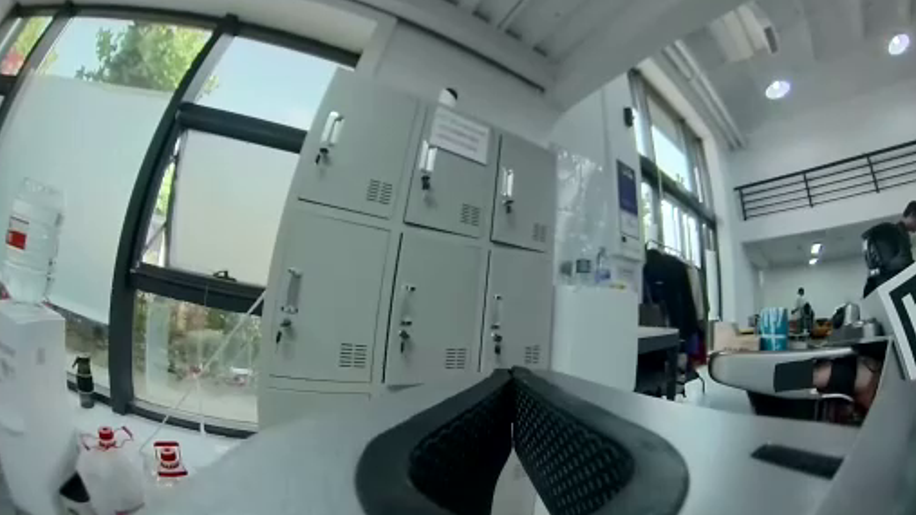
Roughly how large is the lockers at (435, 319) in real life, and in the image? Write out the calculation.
True size ≈ 39.4 cm
Opposite edges: (430, 368), (444, 235)
Size in pixels = √((444 − 430)² + (368 − 235)²) = 134 px
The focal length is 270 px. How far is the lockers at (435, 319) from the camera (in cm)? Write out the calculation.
Depth = focal length × true size / size in pixels = 270 × 39.4 / 134 = 79.4 cm
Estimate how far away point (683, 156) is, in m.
4.056
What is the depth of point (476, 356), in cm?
80.4
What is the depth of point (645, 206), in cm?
300.4
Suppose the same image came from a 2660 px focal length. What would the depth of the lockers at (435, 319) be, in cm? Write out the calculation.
Depth = focal length × true size / size in pixels = 2660 × 39.4 / 134 = 782.1 cm
